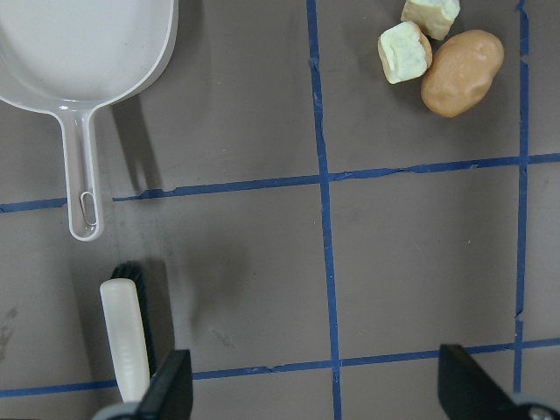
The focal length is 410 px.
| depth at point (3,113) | 18.1 inches. |
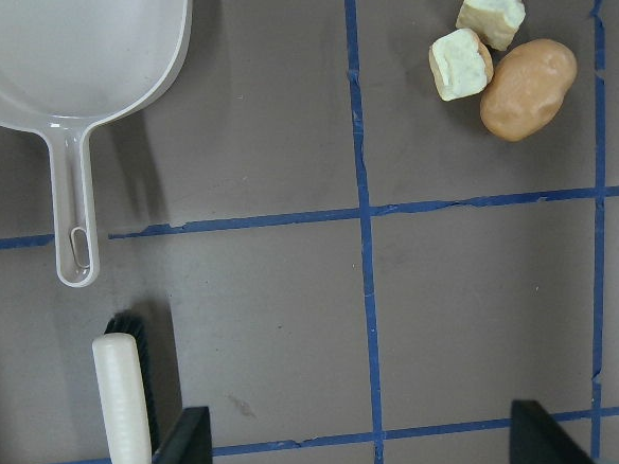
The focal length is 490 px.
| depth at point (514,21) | 16.7 inches. |
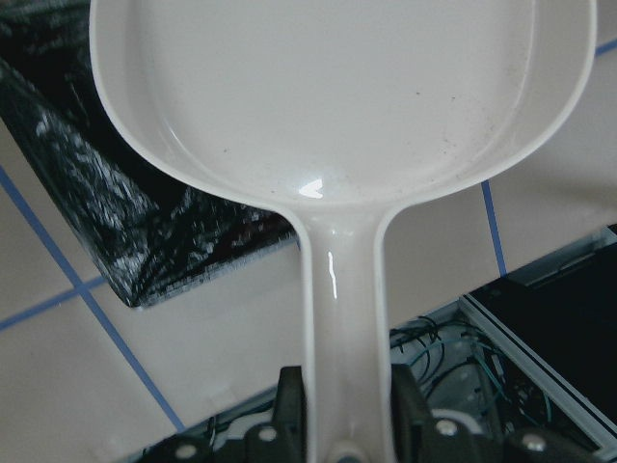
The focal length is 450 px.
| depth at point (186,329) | 20.7 inches. |
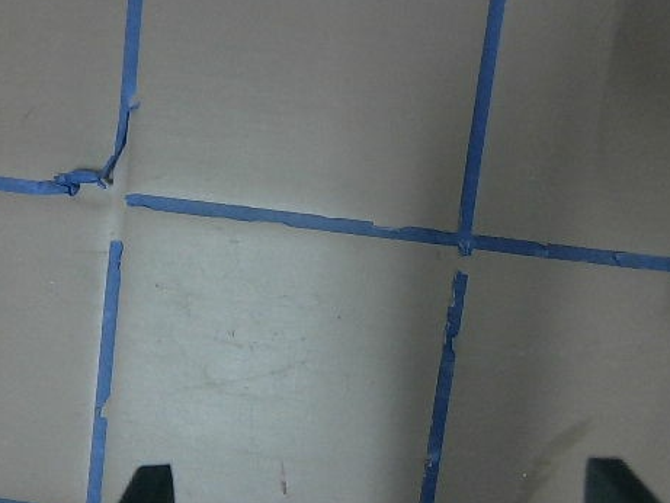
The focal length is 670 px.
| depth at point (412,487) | 19.1 inches. |
